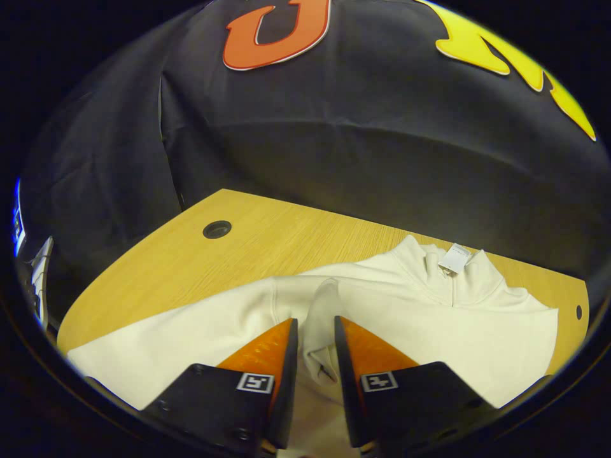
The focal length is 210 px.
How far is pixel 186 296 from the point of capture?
8.76 inches

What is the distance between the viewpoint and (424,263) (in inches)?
10.18

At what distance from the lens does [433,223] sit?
0.962 ft

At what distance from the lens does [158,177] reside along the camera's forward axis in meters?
0.521

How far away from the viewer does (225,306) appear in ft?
0.609

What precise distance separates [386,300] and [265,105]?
1.297 feet

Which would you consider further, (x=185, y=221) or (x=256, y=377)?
(x=185, y=221)

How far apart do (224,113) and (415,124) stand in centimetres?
36.9

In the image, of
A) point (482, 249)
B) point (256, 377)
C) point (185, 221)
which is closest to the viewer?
point (256, 377)

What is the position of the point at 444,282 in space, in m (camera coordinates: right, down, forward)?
(0.189, 0.082, 0.223)

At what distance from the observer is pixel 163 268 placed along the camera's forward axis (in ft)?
0.865

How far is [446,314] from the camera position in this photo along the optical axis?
0.585 ft

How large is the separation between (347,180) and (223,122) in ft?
1.013

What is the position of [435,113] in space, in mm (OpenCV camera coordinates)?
(171, -180, 192)

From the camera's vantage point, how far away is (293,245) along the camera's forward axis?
30.7 centimetres

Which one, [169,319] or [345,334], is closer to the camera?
[345,334]

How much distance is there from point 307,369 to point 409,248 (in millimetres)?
243
